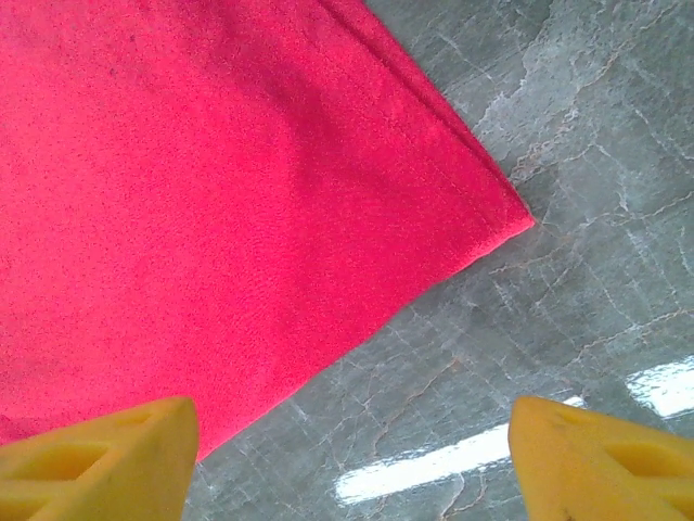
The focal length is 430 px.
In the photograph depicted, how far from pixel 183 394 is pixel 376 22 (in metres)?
0.200

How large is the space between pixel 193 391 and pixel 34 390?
13.4 cm

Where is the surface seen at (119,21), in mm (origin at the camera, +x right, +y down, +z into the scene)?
(-113, -115, 205)

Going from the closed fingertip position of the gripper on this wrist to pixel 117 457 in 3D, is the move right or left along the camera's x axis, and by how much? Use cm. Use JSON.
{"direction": "left", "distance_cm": 3.7}

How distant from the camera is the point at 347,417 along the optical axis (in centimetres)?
19.3

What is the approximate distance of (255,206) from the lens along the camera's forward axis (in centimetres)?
19.3

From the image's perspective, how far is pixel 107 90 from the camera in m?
0.214

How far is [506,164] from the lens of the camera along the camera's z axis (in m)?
0.154

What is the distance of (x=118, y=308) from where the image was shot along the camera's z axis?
23.3cm

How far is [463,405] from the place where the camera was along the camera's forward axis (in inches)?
6.82

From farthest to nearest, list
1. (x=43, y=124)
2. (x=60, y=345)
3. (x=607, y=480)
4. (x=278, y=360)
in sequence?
(x=60, y=345) > (x=43, y=124) > (x=278, y=360) > (x=607, y=480)

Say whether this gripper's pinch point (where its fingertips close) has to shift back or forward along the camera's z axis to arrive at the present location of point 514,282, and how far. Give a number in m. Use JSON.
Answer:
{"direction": "forward", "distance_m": 0.066}

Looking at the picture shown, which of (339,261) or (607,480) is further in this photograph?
(339,261)

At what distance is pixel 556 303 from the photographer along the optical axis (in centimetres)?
15.5

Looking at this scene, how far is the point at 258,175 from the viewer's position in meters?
0.190

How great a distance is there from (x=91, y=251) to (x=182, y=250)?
6.5cm

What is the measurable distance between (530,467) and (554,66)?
12.8cm

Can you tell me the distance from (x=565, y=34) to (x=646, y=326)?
104mm

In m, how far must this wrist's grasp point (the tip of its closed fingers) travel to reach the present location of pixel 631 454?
0.052

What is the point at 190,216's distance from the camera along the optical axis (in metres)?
0.207

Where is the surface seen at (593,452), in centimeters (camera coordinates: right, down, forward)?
(3.9, 3.1, 6.7)

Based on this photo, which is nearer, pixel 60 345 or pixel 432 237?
pixel 432 237

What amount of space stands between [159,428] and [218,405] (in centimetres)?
14.9

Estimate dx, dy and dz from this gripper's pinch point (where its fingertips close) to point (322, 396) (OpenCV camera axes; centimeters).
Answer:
(-1.4, 2.9, 10.2)

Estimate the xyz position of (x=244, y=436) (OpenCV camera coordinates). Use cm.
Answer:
(-5.5, 9.2, 21.6)

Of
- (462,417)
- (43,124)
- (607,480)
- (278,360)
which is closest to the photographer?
(607,480)

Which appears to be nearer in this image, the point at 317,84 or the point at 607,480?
the point at 607,480
